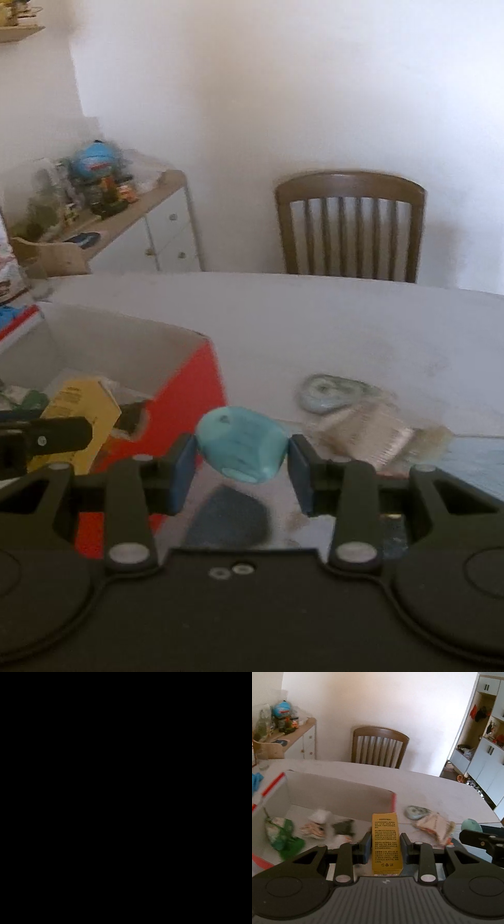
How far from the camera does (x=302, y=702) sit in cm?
79.9

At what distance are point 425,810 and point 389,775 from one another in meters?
0.198

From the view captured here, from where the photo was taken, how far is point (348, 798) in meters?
0.309

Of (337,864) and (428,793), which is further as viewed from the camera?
(428,793)

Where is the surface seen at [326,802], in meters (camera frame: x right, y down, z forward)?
(-0.118, 0.009, 0.320)

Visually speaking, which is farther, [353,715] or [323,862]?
[353,715]

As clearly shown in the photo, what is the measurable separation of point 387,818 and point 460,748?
3.054m

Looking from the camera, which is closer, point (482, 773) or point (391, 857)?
point (391, 857)

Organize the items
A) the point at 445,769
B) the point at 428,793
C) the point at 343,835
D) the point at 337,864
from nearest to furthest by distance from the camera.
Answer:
the point at 337,864 < the point at 343,835 < the point at 428,793 < the point at 445,769

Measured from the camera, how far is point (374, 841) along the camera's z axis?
0.411 ft

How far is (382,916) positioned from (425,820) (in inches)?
13.99

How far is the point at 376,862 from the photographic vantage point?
0.115 metres

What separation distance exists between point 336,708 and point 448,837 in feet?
3.434

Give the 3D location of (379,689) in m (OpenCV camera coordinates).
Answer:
(0.002, -0.754, 0.796)

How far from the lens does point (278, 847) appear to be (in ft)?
0.733

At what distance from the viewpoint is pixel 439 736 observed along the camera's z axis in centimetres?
108.8

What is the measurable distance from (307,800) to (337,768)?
215mm

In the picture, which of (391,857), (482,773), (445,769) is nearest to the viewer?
(391,857)

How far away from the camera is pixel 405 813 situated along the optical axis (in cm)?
39.4

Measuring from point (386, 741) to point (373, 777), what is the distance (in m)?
0.655

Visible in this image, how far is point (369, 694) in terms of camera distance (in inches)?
32.38

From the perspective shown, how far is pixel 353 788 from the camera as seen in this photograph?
0.294 metres

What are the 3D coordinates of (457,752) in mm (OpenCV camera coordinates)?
(1587, -936, 2497)
